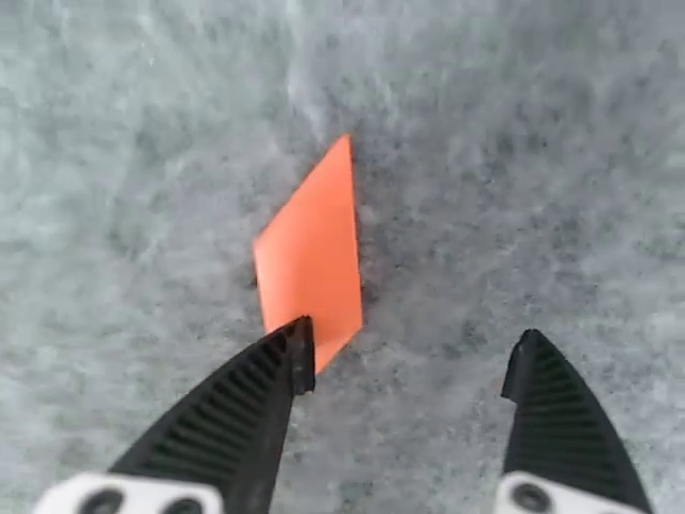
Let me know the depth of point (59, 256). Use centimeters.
12.7 cm
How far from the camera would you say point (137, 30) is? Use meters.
0.112 m
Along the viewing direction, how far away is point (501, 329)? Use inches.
5.5 in
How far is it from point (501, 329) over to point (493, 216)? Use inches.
1.3 in
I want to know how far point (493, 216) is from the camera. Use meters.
0.129 m
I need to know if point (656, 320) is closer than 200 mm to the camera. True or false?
true
